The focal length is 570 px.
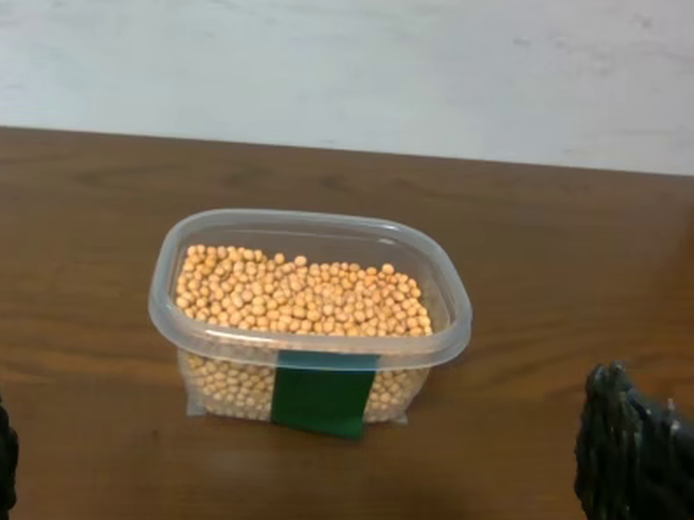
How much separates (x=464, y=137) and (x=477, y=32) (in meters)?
0.113

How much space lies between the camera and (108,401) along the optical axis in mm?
296

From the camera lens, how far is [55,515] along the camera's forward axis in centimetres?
24.1

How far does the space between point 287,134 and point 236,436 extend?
38.9 centimetres

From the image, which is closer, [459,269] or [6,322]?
[6,322]

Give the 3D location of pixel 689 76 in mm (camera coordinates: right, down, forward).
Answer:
(368, -199, 650)

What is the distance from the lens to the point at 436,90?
0.609 metres

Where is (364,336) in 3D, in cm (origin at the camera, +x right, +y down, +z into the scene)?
(0.8, 3.8, 28.7)

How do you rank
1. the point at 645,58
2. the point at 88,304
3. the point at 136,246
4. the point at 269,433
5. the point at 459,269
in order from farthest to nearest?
the point at 645,58 → the point at 459,269 → the point at 136,246 → the point at 88,304 → the point at 269,433

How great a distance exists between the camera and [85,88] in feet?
1.782

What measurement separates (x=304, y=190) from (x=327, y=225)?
19.4 centimetres

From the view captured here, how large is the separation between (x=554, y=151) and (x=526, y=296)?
288 millimetres

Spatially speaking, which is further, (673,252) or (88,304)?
(673,252)

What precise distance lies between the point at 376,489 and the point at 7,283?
0.270m

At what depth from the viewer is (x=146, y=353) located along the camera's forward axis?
1.078 ft

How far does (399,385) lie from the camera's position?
0.938 ft

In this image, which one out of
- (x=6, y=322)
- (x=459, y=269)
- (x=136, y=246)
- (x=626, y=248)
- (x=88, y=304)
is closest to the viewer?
(x=6, y=322)

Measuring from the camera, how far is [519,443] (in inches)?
12.82

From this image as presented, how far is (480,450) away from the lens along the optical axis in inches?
12.43

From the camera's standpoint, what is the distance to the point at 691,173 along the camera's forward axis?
0.725 m

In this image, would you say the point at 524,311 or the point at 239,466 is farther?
the point at 524,311

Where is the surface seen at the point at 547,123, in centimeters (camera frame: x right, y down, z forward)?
(21.9, -15.1, 65.3)

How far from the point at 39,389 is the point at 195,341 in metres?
0.114
